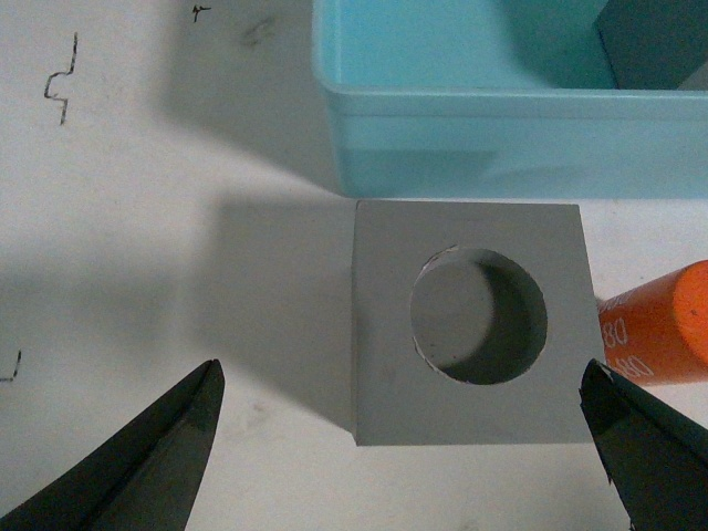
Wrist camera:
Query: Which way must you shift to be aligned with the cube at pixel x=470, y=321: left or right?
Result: Right, I think.
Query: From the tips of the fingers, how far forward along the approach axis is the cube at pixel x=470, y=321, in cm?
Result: It's 6.0 cm.
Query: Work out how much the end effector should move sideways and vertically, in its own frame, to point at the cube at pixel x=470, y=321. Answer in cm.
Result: It's 3.6 cm to the right and 3.2 cm down.
